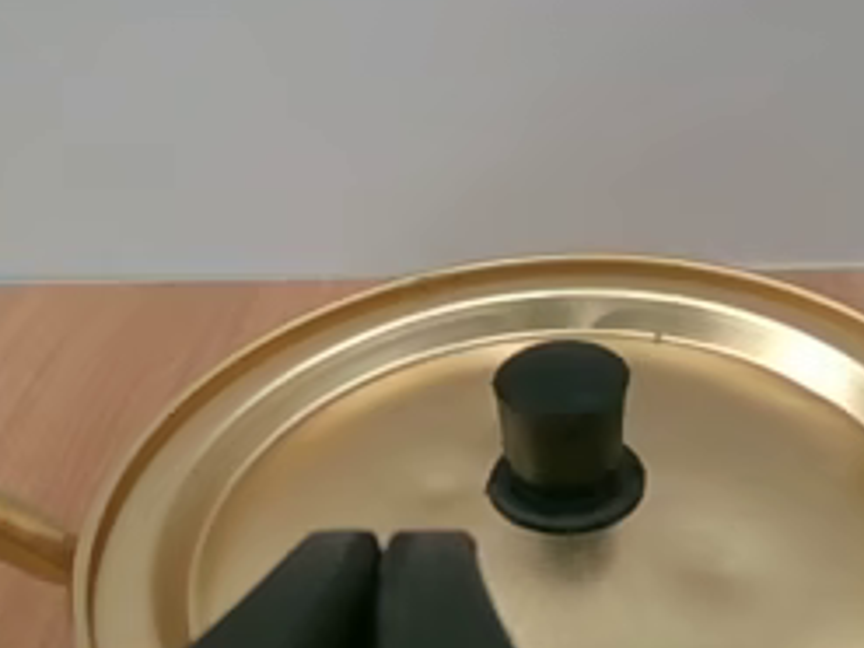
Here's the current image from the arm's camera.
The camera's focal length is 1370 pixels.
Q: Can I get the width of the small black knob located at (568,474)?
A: 19 mm
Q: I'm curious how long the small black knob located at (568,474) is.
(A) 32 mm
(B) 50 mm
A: A
